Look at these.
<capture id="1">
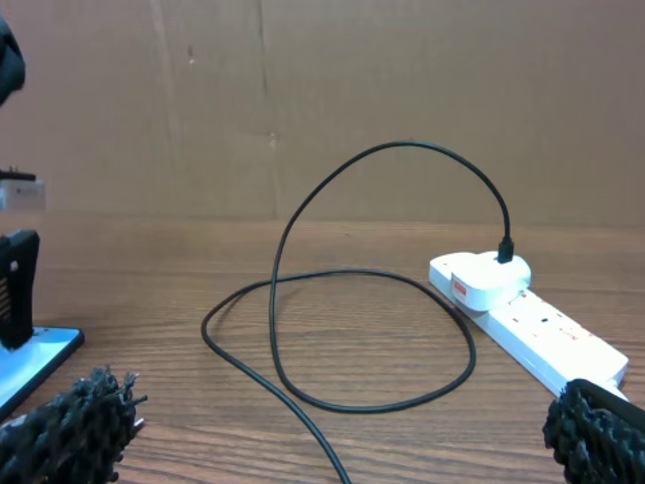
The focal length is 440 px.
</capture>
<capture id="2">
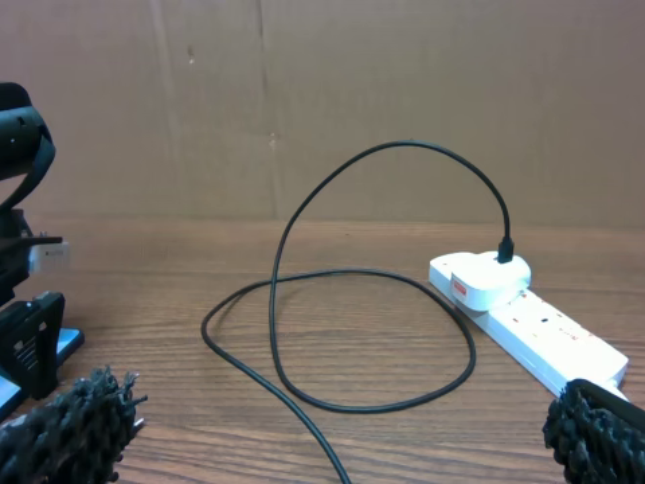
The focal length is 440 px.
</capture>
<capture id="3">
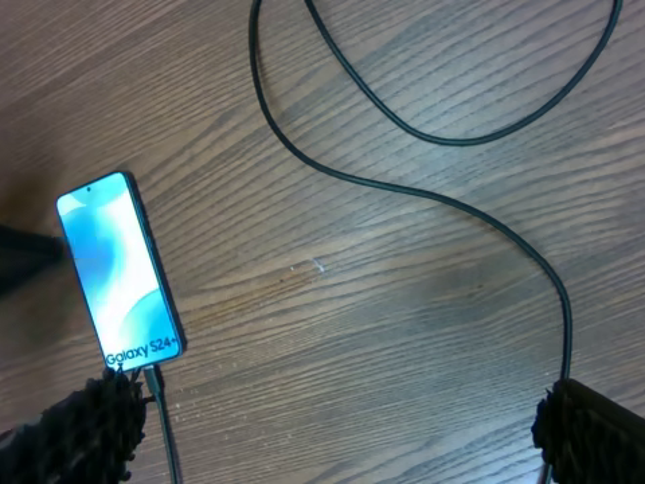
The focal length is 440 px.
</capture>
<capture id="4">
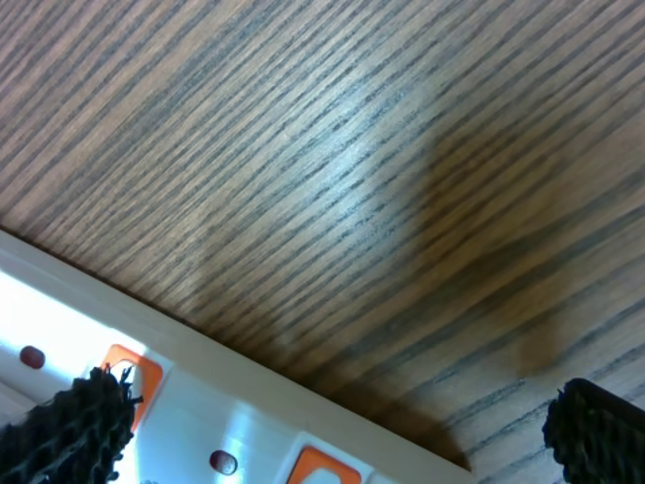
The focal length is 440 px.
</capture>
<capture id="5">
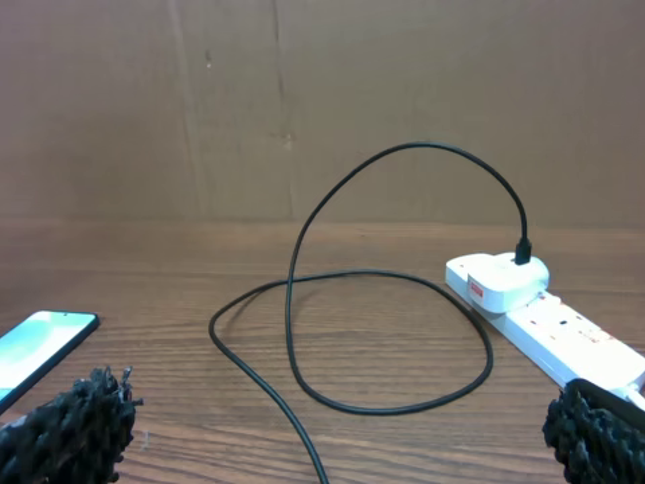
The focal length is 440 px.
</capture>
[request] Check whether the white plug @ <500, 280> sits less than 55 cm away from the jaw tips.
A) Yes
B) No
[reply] A)
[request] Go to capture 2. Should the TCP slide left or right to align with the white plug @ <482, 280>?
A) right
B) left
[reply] A)
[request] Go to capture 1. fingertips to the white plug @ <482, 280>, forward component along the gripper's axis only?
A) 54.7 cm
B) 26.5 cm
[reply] B)
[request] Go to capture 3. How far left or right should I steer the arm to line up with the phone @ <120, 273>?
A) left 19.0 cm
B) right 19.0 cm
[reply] A)
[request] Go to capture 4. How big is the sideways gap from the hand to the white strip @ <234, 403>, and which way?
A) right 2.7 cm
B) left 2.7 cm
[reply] B)
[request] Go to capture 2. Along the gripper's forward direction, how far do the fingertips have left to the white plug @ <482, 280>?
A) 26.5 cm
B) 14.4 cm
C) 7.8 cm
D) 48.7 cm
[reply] A)
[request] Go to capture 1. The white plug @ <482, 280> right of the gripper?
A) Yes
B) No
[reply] A)
